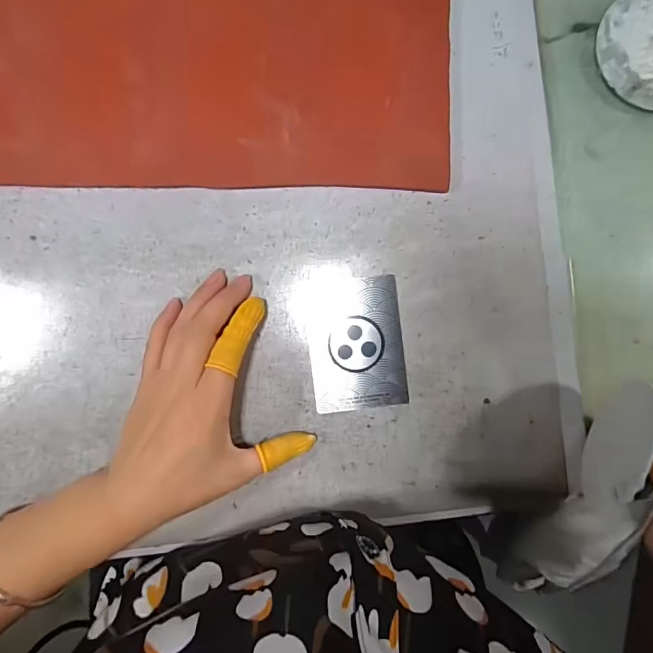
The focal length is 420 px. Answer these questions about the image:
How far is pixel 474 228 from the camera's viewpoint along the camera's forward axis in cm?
27.6

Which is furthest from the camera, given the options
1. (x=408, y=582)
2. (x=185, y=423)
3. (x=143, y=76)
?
(x=143, y=76)

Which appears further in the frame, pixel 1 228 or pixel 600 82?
pixel 1 228

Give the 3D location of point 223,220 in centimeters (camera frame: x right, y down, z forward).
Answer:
(-6.9, -7.2, 29.0)

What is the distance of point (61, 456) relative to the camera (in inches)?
12.14

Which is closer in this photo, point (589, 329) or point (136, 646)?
point (136, 646)

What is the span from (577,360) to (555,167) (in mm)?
133

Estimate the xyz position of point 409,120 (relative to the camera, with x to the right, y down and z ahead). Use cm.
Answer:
(5.5, -13.7, 27.1)

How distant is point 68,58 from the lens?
0.291m

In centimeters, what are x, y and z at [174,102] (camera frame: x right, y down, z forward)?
(-9.8, -14.7, 28.1)

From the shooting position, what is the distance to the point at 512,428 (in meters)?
0.278

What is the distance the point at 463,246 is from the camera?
0.277 m

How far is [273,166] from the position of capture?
0.278 meters

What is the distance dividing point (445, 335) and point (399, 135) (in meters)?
0.137

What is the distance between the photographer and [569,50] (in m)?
0.270

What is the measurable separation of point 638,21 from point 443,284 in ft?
0.730

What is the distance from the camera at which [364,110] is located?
0.273 metres

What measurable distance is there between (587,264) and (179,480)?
29.5 cm

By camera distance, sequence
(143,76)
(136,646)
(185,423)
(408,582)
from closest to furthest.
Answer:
(136,646), (408,582), (185,423), (143,76)

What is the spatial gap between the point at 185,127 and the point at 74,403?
0.199 metres

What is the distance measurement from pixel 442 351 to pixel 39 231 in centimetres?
28.5

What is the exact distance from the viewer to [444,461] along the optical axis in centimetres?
28.1

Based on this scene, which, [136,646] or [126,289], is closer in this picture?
[136,646]
